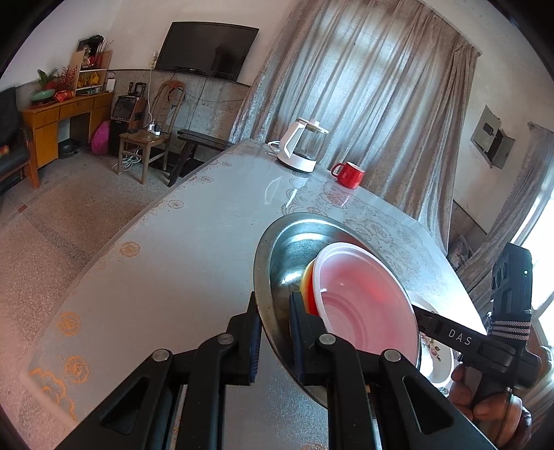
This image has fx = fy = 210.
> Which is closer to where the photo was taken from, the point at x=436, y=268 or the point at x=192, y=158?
The point at x=436, y=268
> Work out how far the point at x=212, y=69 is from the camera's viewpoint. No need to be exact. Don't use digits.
One hundred forty-five centimetres
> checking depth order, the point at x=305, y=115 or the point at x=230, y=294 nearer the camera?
The point at x=230, y=294
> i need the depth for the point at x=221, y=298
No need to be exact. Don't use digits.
Twenty-two centimetres
